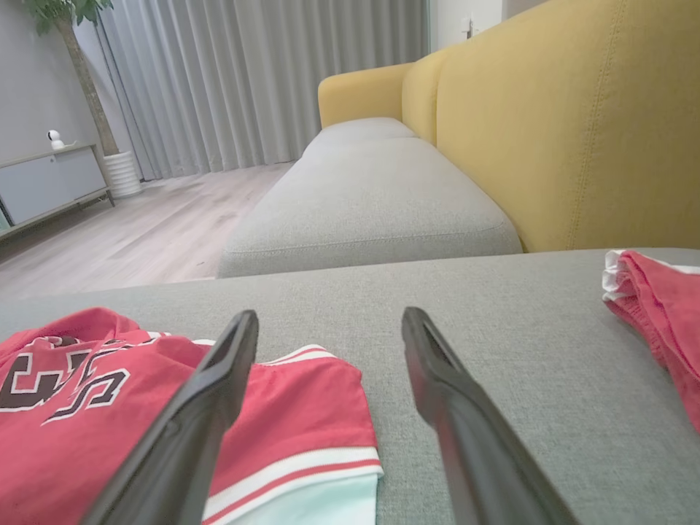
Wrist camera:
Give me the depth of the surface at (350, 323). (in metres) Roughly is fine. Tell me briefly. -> The surface at (350, 323) lies at roughly 0.31 metres from the camera.
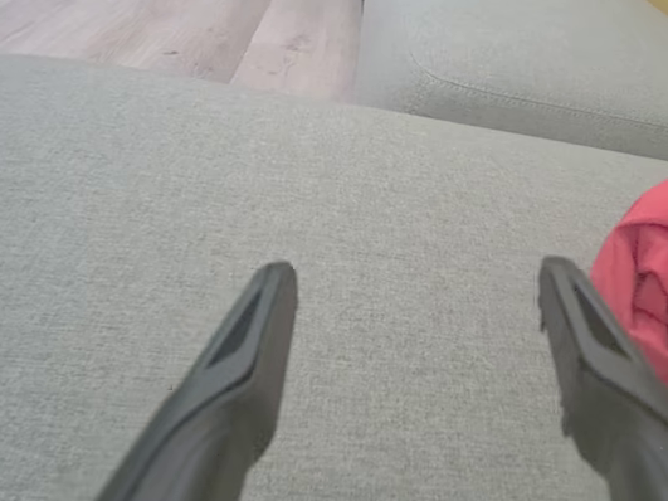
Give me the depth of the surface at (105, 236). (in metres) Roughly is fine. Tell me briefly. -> The surface at (105, 236) lies at roughly 0.28 metres from the camera.
